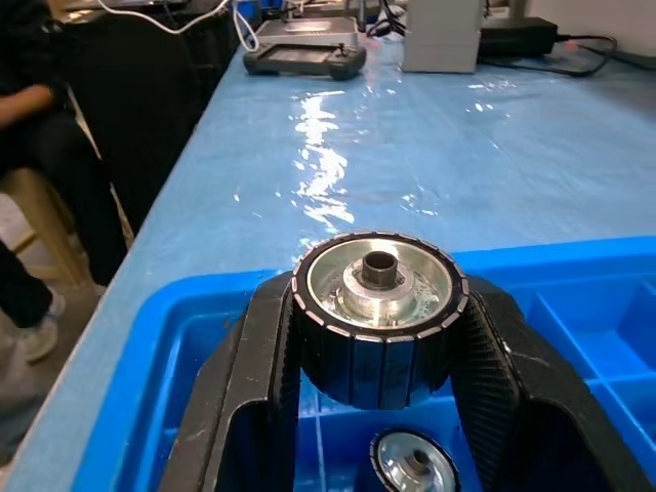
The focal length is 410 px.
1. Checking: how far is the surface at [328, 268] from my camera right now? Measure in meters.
0.091 m
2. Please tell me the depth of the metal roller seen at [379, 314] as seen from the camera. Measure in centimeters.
7.7 cm
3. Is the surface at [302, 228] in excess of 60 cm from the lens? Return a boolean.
false
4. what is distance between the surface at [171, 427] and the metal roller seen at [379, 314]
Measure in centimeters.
9.8 cm
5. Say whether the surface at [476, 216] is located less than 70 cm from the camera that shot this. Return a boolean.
true
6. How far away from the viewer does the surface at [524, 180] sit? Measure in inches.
14.0 in
